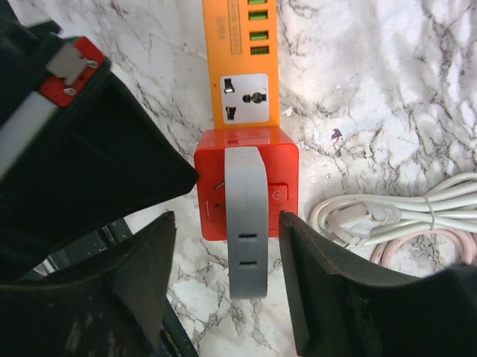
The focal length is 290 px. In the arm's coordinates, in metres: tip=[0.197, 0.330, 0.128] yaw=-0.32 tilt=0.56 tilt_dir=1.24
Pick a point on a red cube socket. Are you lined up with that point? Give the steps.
Red cube socket: at (215, 195)
Where the gripper would land: (229, 218)
Offset right in the image ≈ -0.009 m
Offset up in the image ≈ 0.004 m
Image right, in the arm's axes = (cos(yaw), sin(yaw)) = (cos(-0.32), sin(-0.32)) = (0.949, -0.315)
Image up, in the arm's axes = (-sin(yaw), cos(yaw)) = (0.315, 0.949)
Move = offset right × image right + offset up × image up = -0.009 × (0.949, -0.315) + 0.004 × (0.315, 0.949) = (-0.007, 0.007) m
Goal = tip + move = (0.197, 0.330) + (-0.007, 0.007) = (0.190, 0.337) m
Length of the move = √((-0.007)² + 0.007²) = 0.010 m
Lined up (within 0.02 m)? 0.010 < 0.02, so yes
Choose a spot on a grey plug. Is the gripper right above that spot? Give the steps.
Grey plug: at (247, 222)
Where the gripper would land: (229, 218)
Offset right in the image ≈ 0.008 m
Offset up in the image ≈ 0.013 m
Image right, in the arm's axes = (cos(yaw), sin(yaw)) = (cos(-0.32), sin(-0.32)) = (0.949, -0.315)
Image up, in the arm's axes = (-sin(yaw), cos(yaw)) = (0.315, 0.949)
Move = offset right × image right + offset up × image up = 0.008 × (0.949, -0.315) + 0.013 × (0.315, 0.949) = (0.012, 0.010) m
Goal = tip + move = (0.197, 0.330) + (0.012, 0.010) = (0.209, 0.340) m
Length of the move = √(0.012² + 0.010²) = 0.016 m
Lined up (within 0.02 m)? 0.016 < 0.02, so yes
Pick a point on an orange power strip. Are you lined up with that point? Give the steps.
Orange power strip: at (240, 68)
Where the gripper would land: (229, 218)
Offset right in the image ≈ 0.006 m
Offset up in the image ≈ 0.077 m
Image right, in the arm's axes = (cos(yaw), sin(yaw)) = (cos(-0.32), sin(-0.32)) = (0.949, -0.315)
Image up, in the arm's axes = (-sin(yaw), cos(yaw)) = (0.315, 0.949)
Move = offset right × image right + offset up × image up = 0.006 × (0.949, -0.315) + 0.077 × (0.315, 0.949) = (0.030, 0.071) m
Goal = tip + move = (0.197, 0.330) + (0.030, 0.071) = (0.227, 0.401) m
Length of the move = √(0.030² + 0.071²) = 0.077 m
Lined up (within 0.02 m)? 0.077 ≥ 0.02, so no
